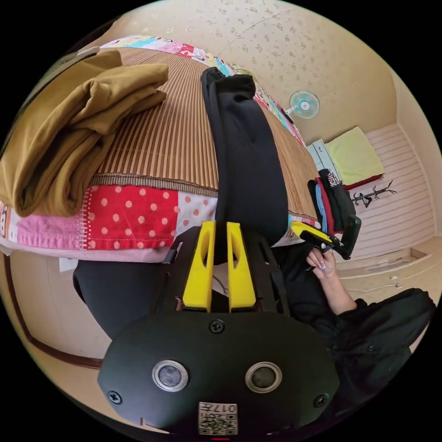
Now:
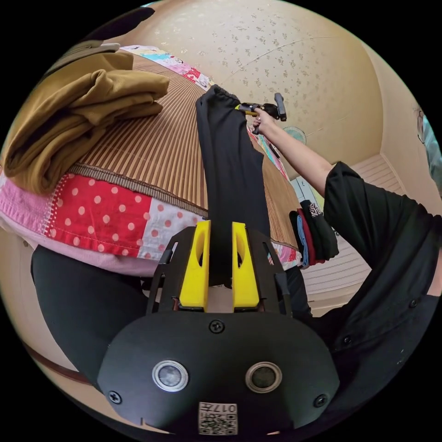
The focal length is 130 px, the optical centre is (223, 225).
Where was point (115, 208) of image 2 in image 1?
[147, 208]
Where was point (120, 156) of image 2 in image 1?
[138, 157]
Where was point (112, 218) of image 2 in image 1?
[146, 218]
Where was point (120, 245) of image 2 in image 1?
[157, 239]
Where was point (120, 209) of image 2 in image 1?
[152, 208]
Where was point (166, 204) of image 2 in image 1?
[192, 195]
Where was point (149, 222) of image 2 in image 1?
[180, 214]
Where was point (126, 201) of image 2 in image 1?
[156, 199]
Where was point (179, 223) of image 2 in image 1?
[206, 210]
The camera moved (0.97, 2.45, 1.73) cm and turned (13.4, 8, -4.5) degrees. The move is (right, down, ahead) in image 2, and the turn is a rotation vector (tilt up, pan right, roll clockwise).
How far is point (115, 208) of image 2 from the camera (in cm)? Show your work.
Same point in image 1: (147, 208)
Lens distortion: too large to triangulate
Depth ≈ 12.5 cm
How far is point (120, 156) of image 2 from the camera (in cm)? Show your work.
Same point in image 1: (138, 157)
Lens distortion: too large to triangulate
Depth ≈ 13.5 cm
